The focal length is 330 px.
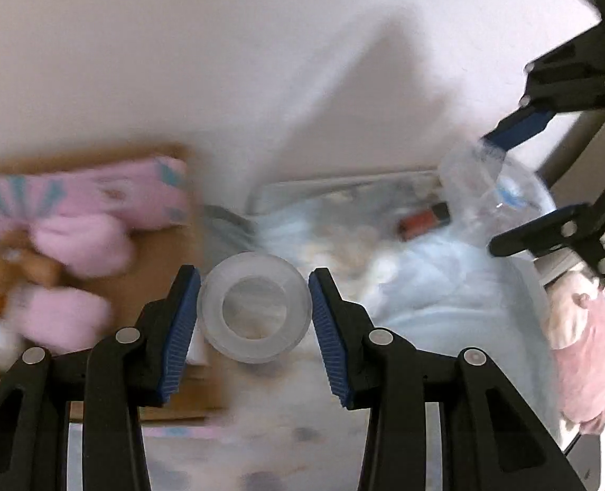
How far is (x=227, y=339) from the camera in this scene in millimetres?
107

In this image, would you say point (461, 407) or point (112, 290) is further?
point (112, 290)

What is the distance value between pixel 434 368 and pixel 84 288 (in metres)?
0.254

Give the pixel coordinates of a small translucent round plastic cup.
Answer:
(253, 315)

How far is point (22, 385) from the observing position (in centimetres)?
4.8

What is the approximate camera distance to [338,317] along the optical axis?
0.304ft

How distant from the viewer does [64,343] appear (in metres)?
0.183

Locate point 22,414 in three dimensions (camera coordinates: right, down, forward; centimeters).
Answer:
(-5.6, 3.9, 4.2)

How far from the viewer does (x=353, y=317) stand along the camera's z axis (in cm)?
9.3

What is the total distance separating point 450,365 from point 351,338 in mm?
29

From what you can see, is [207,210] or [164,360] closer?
[164,360]

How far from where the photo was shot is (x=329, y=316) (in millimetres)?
95

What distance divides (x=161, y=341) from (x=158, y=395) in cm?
1.6

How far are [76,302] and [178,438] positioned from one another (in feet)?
0.414

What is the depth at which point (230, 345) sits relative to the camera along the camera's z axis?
4.21 inches

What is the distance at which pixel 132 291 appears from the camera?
229 mm

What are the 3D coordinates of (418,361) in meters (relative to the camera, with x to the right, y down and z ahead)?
(0.028, 0.028, 0.071)
